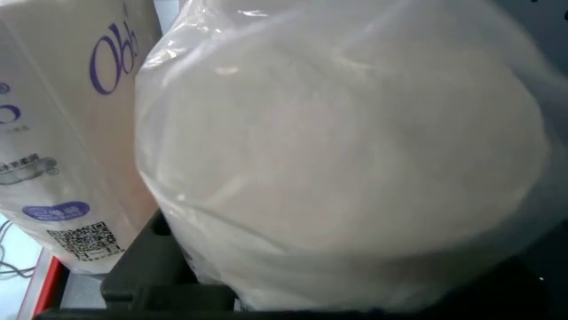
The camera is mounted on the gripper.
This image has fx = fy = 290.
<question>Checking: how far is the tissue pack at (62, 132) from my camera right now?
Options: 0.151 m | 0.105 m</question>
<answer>0.105 m</answer>
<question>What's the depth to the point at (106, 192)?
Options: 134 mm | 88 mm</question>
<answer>134 mm</answer>
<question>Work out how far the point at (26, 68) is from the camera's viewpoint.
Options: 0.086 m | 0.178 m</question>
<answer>0.086 m</answer>
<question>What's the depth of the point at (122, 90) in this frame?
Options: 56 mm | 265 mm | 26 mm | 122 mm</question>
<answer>122 mm</answer>
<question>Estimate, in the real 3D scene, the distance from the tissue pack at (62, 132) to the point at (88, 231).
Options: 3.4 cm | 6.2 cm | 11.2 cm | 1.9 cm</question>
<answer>6.2 cm</answer>
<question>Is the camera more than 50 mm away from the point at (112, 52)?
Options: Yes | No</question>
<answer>Yes</answer>
